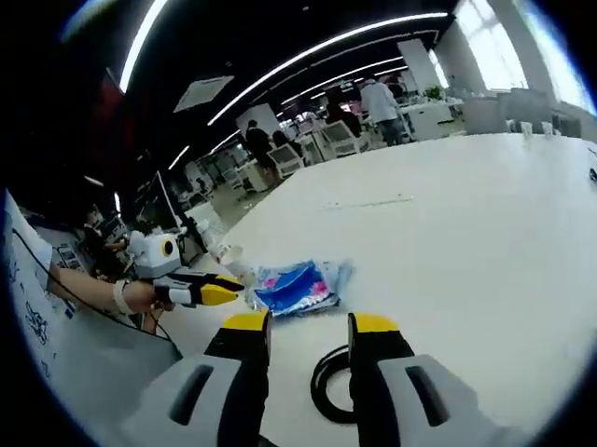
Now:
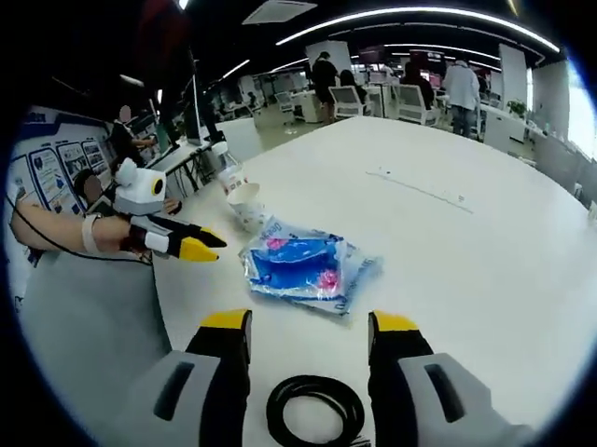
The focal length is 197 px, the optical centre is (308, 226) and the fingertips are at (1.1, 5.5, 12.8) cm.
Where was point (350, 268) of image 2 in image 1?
[331, 275]
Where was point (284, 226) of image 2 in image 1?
[271, 270]
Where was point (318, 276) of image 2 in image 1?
[310, 288]
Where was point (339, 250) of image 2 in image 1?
[318, 266]
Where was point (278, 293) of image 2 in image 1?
[285, 312]
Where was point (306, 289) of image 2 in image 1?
[304, 300]
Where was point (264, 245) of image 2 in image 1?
[262, 286]
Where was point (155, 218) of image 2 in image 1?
[174, 275]
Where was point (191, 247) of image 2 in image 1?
[211, 292]
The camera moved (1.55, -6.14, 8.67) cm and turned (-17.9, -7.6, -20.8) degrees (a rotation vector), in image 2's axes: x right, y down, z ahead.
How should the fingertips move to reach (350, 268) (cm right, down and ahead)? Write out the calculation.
Match in image 1: (331, 275)
Lens distortion: small
With the camera's turn undone = (331, 275) rotated by (17.9, 7.6, 20.8) degrees = (349, 224)
Shift in y = 224 - 268 = -44 px
Pixels from centre = 224 - 226 = -2 px
Depth = (focal length × move down - pixels from centre × move ahead) / shift = (197 × (-6.14) - (-2) × 8.67) / (-44) = (-1209.58 - (-17.34)) / (-44) = -1192.24 / (-44) = 27.1 cm
Right of the camera ≈ 6.0 cm
Down from the camera ≈ 6.0 cm
Offset = (right, down, depth) - fingertips = (6.0, 6.0, 27.1) - (1.1, 5.5, 12.8) = (4.9, 0.5, 14.3) cm
Between the fingers? no
